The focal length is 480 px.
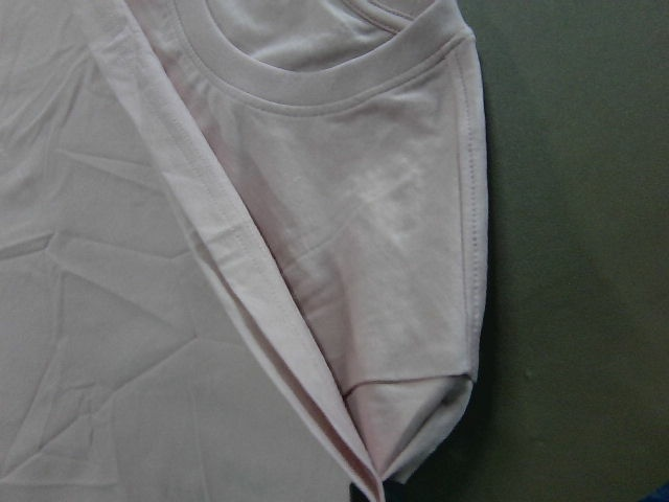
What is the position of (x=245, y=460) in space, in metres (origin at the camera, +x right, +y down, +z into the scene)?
(-0.039, 0.092, 0.210)

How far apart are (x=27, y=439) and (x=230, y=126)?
0.621 feet

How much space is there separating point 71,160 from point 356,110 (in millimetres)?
156

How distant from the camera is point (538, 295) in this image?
0.603 feet

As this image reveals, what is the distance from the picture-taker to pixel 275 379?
20.3cm

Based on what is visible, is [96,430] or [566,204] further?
[96,430]

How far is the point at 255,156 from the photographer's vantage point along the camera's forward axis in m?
0.22

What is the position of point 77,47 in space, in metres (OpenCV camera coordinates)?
(-0.141, -0.110, 0.264)

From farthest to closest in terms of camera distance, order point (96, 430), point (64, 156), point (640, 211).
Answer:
point (64, 156) > point (96, 430) > point (640, 211)

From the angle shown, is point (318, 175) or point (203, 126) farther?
point (203, 126)

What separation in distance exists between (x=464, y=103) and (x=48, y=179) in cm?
21.7

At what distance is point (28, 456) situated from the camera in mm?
244

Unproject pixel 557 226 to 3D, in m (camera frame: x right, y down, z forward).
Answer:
(0.085, -0.009, 0.185)

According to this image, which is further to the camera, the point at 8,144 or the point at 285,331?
the point at 8,144

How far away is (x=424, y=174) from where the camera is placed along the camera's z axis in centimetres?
20.0

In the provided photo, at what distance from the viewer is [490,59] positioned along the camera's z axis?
0.20m

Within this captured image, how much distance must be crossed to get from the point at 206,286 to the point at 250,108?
86 millimetres

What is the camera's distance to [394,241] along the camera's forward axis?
20.1cm

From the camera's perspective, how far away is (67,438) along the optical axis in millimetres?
238

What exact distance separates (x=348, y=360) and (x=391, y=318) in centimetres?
2.5

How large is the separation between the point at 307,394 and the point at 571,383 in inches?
3.94

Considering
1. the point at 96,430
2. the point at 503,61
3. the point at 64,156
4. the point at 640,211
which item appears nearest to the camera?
the point at 640,211

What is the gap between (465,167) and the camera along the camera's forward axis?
0.20 meters
